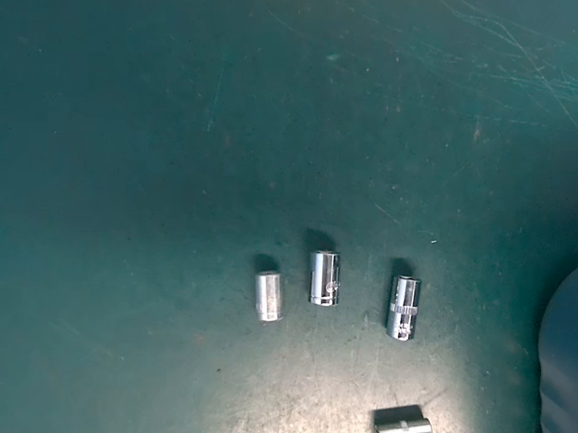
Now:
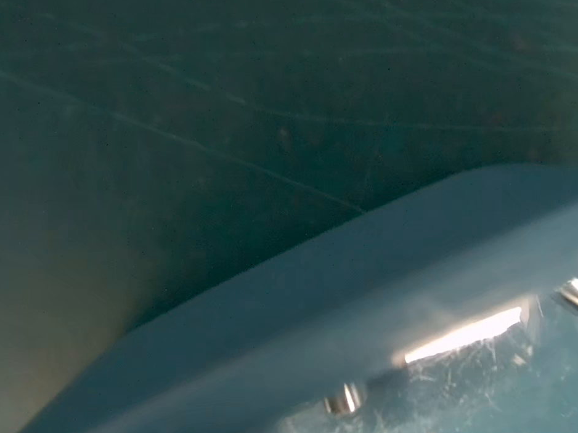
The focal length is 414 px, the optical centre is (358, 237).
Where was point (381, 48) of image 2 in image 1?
out of view
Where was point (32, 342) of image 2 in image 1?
[548, 229]
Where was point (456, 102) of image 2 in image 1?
out of view
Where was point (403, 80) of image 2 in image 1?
out of view
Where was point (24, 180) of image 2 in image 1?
out of view
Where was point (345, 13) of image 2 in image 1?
out of view
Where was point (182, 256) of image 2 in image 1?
out of view
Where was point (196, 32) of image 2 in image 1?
out of view
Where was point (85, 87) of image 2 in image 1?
out of view
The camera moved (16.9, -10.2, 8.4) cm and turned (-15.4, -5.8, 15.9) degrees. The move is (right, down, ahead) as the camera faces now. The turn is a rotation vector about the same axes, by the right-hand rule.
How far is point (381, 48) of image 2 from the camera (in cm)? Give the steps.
Match in image 1: out of view, so can't triangulate
Depth ≈ 8.1 cm
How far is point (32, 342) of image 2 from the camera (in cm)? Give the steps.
Match in image 1: (548, 229)
Lens distortion: small, but non-square pixels can throw off triangulation
Depth ≈ 9.1 cm
